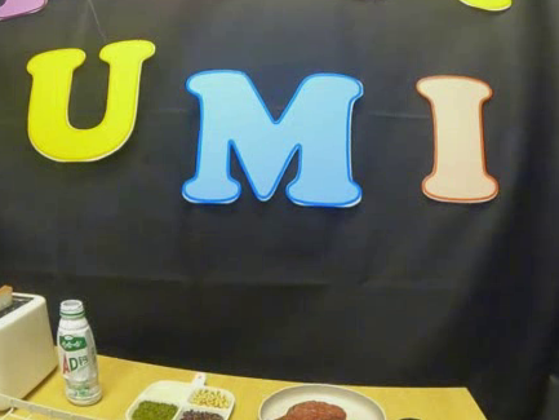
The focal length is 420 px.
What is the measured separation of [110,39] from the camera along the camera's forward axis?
2.650ft

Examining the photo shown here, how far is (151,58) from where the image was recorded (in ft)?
2.65

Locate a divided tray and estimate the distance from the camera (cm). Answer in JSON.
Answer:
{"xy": [183, 407], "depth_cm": 57.5}

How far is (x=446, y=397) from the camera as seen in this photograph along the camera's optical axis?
2.191ft

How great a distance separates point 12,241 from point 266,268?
571 millimetres

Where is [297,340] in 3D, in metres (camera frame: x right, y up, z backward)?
(0.039, -0.300, -0.816)

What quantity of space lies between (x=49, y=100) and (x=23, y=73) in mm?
123

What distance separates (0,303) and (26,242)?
25.9 cm

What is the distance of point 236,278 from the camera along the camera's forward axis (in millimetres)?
816

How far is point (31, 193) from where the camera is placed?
0.81m

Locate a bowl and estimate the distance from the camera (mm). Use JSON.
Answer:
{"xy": [324, 416], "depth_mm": 566}

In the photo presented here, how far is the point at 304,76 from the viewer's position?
81.1cm

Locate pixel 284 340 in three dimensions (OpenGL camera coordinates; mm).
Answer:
(12, -300, -816)

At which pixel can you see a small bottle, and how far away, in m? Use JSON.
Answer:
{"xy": [76, 353], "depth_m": 0.548}

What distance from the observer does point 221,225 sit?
814mm

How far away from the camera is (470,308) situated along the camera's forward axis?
80.3 cm

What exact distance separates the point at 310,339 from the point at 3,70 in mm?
997
